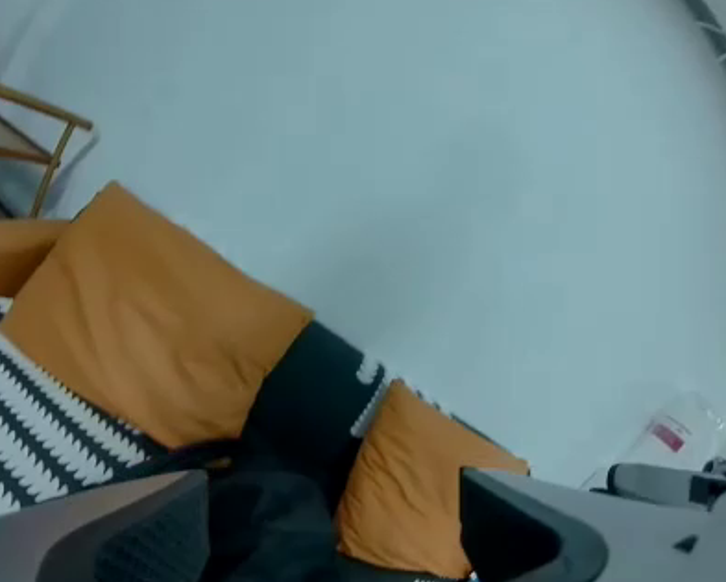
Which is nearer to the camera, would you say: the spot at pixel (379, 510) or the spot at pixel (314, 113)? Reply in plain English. For the spot at pixel (379, 510) versus the spot at pixel (314, 113), closer to the camera is the spot at pixel (379, 510).
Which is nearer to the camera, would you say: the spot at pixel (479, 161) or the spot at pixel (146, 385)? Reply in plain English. For the spot at pixel (479, 161) versus the spot at pixel (146, 385), closer to the camera is the spot at pixel (146, 385).
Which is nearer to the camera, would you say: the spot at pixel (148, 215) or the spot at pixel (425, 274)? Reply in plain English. For the spot at pixel (148, 215) versus the spot at pixel (425, 274), closer to the camera is the spot at pixel (148, 215).
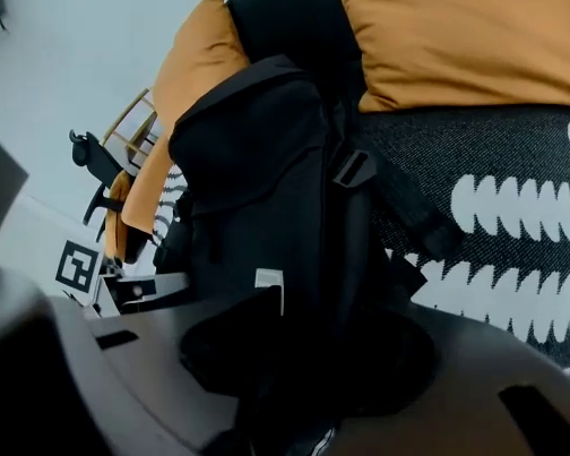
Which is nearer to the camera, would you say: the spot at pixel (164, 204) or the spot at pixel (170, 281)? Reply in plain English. For the spot at pixel (164, 204) versus the spot at pixel (170, 281), closer to the camera is the spot at pixel (170, 281).
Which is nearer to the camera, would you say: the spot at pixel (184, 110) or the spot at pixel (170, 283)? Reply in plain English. For the spot at pixel (184, 110) versus the spot at pixel (170, 283), closer to the camera is the spot at pixel (170, 283).
